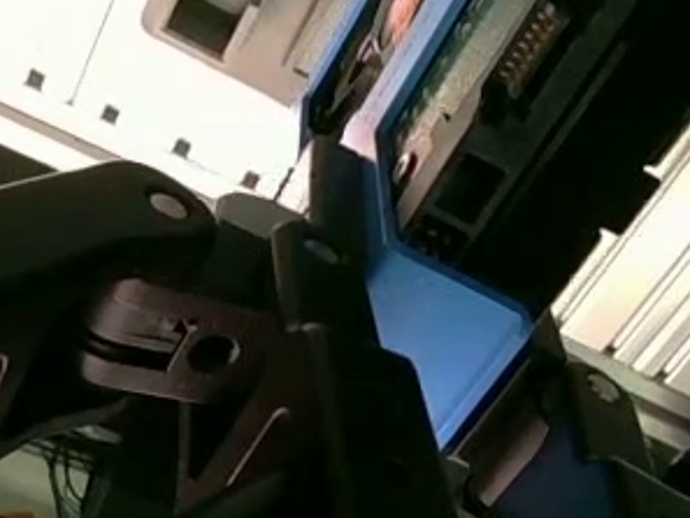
In this photo, of the surface at x=22, y=475 and the surface at x=563, y=433, the more distant one is the surface at x=22, y=475.
Judging by eye, the surface at x=602, y=149 is 13 centimetres from the camera.
Between the surface at x=119, y=105 and the surface at x=272, y=382, the nearer to the camera turns out to be the surface at x=272, y=382.
Measured in 3D, the distance from the surface at x=563, y=433 to the surface at x=119, y=105 is 40 centimetres.
The photo places the surface at x=419, y=507 at a depth of 8 centimetres.
From the lens, the surface at x=405, y=328 is about 13 centimetres away.
